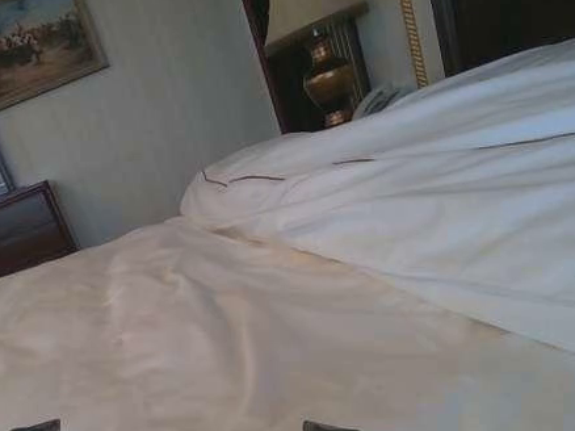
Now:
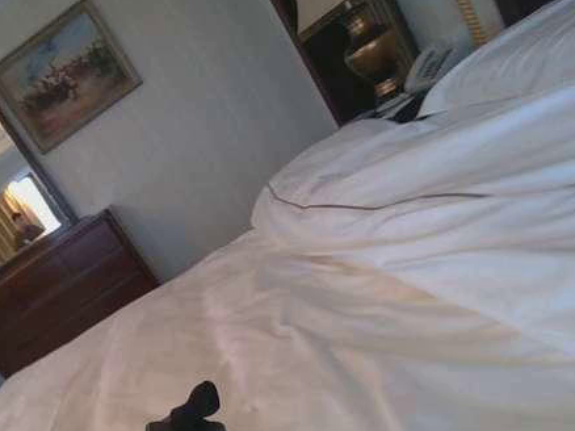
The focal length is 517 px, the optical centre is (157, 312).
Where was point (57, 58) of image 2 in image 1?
[26, 18]
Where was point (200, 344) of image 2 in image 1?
[91, 293]
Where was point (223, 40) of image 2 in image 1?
[196, 44]
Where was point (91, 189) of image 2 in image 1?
[35, 160]
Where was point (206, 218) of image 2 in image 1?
[146, 215]
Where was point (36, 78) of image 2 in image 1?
[0, 33]
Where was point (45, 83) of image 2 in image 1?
[9, 41]
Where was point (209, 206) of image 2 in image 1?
[151, 204]
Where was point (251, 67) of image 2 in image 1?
[217, 78]
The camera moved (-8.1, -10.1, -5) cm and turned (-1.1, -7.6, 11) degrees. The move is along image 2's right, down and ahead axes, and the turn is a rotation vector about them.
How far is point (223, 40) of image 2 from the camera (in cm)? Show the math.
In image 1: (196, 44)
Lens distortion: small
Corrected for the turn = (196, 44) rotated by (1.1, 7.6, -11) degrees = (212, 19)
Parallax in y = 19 - 40 = -21 px
Pixels from centre = 19 - 312 = -293 px
Depth = (focal length × move down - pixels from centre × move ahead) / parallax = (517 × (-10.1) - (-293) × (-5)) / (-21) = (-5221.7 - 1465) / (-21) = -6686.7 / (-21) = 318.4 cm
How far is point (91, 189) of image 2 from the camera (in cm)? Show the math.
In image 1: (35, 160)
Lens distortion: small
Corrected for the turn = (35, 160) rotated by (1.1, 7.6, -11) degrees = (78, 172)
Parallax in y = 172 - 189 = -17 px
Pixels from centre = 172 - 312 = -140 px
Depth = (focal length × move down - pixels from centre × move ahead) / parallax = (517 × (-10.1) - (-140) × (-5)) / (-17) = (-5221.7 - 700) / (-17) = -5921.7 / (-17) = 348.3 cm
